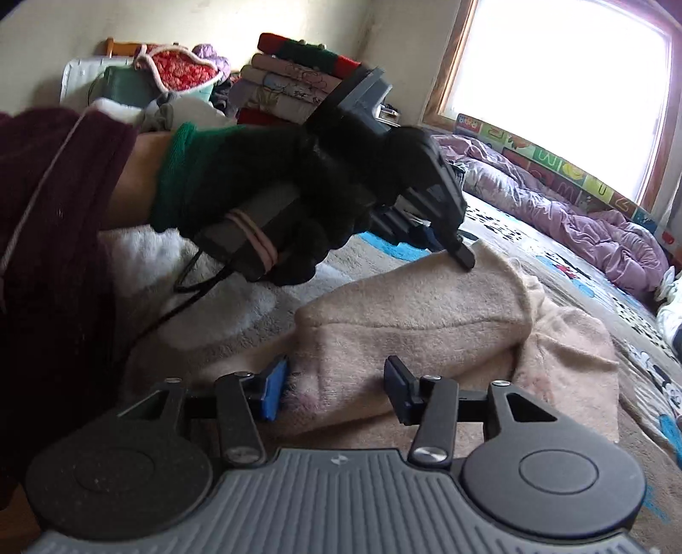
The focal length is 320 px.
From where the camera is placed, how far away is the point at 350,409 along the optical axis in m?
0.128

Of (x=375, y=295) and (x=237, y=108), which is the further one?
(x=237, y=108)

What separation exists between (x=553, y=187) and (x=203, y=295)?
75.59 inches

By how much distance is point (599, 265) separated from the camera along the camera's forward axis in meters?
1.090

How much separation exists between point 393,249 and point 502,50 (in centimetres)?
209.0

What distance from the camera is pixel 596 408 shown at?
189mm

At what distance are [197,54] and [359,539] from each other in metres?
1.673

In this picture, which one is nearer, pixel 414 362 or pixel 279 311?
pixel 414 362

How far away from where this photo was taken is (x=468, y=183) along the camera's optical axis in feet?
4.717

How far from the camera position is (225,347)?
0.598 ft

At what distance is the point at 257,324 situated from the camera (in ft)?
0.684

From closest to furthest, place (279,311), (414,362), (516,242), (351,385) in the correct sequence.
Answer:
(351,385), (414,362), (279,311), (516,242)

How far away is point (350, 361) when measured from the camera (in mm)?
142

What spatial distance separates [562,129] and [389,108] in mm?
1172

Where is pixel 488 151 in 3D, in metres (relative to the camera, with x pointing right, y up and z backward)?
(0.863, 0.783, -1.558)

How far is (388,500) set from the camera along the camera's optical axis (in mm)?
45

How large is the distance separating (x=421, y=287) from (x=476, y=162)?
5.260 feet

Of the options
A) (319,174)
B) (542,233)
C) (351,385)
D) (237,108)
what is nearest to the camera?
(351,385)

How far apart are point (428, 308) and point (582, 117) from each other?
6.736ft

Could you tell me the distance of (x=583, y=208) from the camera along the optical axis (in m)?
1.363

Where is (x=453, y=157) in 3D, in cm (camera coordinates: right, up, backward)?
(63.1, 71.1, -155.5)

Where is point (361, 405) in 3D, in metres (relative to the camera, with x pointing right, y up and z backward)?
(0.010, -0.051, -0.131)

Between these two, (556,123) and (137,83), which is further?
(556,123)
